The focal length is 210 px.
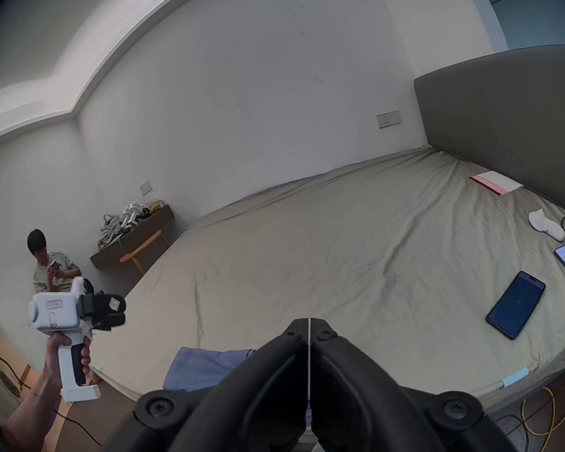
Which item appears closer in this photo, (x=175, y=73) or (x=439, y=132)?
(x=439, y=132)

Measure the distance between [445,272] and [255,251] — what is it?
2.174 ft

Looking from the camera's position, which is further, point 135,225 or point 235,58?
point 135,225

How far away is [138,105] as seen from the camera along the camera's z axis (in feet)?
4.790

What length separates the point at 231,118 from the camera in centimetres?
142.7

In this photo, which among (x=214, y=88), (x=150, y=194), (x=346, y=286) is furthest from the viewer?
(x=150, y=194)

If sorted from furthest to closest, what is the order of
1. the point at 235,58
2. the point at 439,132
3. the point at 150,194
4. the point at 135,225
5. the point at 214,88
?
the point at 150,194, the point at 135,225, the point at 214,88, the point at 235,58, the point at 439,132

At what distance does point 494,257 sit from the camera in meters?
0.322

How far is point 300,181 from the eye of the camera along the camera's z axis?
4.883 feet

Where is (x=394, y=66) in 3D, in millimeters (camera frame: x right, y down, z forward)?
(720, -1102, 1050)

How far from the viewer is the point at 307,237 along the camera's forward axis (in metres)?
0.773

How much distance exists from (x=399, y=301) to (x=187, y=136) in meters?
1.777

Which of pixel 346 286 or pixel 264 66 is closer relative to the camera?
pixel 346 286

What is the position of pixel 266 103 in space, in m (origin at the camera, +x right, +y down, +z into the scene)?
(-0.134, -0.852, 1.345)

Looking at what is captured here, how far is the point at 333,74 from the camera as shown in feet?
3.856

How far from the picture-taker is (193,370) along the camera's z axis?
417 millimetres

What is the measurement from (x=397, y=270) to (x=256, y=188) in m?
1.348

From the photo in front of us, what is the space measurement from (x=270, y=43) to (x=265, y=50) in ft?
0.189

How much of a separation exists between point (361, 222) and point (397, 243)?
0.190 m

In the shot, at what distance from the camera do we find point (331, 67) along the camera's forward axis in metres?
1.154

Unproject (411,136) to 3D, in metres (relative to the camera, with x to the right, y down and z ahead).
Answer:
(0.899, -0.649, 1.243)

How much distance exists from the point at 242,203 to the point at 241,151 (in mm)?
391

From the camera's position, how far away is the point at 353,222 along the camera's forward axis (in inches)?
28.64
